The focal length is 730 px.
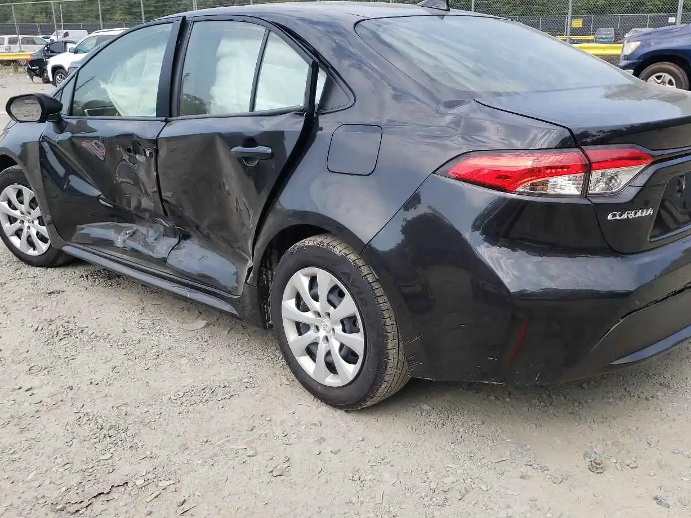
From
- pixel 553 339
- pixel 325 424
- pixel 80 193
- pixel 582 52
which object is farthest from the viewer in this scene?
pixel 80 193

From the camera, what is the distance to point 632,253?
244 centimetres

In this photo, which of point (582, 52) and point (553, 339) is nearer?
point (553, 339)

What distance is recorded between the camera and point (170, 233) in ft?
12.4

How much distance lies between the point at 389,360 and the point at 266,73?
55.7 inches

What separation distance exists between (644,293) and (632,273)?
0.28 ft

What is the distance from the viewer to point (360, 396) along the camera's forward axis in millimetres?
2892

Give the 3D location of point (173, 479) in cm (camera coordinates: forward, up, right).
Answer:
(265, -81, -62)

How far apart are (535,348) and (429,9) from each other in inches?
77.3

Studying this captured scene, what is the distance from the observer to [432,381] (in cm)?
324

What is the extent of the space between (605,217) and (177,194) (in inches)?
82.0

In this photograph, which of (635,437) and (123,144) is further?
(123,144)

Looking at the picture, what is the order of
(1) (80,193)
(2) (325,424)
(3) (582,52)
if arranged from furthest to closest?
(1) (80,193)
(3) (582,52)
(2) (325,424)

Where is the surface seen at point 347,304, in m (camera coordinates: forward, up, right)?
(2.85, -0.18, 0.01)

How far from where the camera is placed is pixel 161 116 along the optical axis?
369 centimetres

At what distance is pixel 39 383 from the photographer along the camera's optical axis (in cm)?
340

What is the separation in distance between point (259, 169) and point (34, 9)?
3802 cm

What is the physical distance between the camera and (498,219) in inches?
94.2

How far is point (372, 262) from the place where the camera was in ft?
8.79

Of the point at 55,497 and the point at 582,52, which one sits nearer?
the point at 55,497

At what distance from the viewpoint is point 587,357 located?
246 centimetres

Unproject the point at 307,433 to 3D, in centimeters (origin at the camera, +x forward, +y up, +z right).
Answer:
(291, -70, -15)

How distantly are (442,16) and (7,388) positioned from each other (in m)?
2.67
